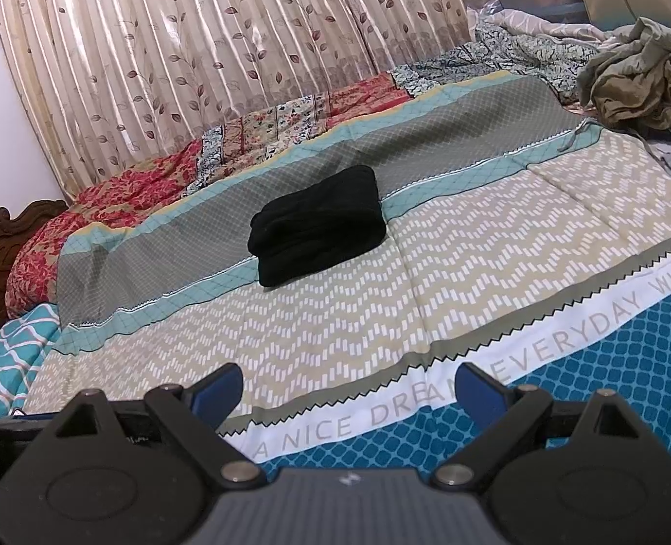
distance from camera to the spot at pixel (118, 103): 1.192 m.
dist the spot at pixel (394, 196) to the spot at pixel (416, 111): 0.268 m.
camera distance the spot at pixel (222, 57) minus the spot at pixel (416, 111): 0.461 m.
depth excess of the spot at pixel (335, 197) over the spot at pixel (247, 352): 0.097 m.
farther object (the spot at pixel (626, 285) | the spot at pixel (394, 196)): The spot at pixel (394, 196).
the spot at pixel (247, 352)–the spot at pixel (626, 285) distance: 0.391 m.
